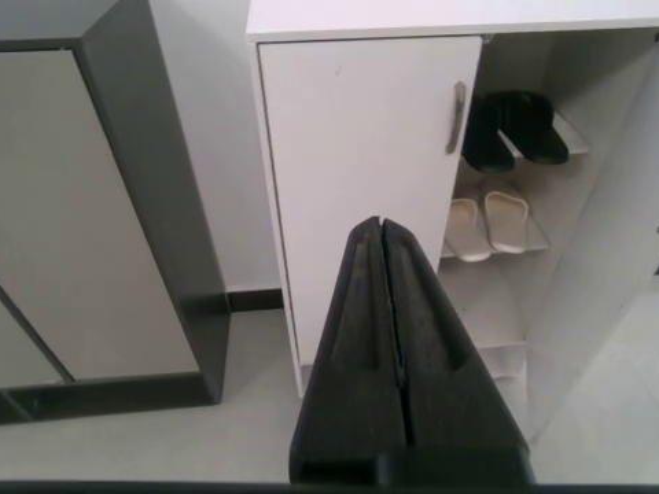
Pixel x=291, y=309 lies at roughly seventy-six centimetres from the camera.
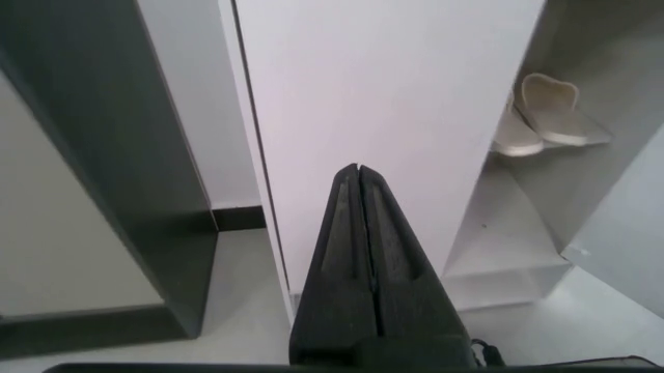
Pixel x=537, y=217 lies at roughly sixty-three centimetres from the camera.
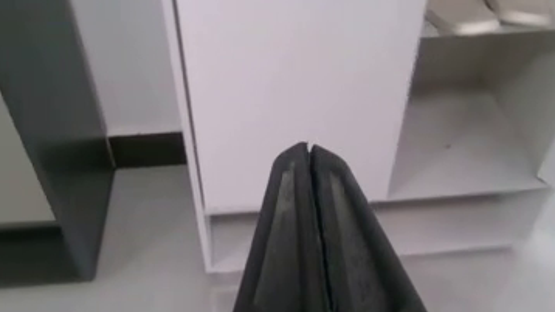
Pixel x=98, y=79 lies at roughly eighty-two centimetres from the camera.
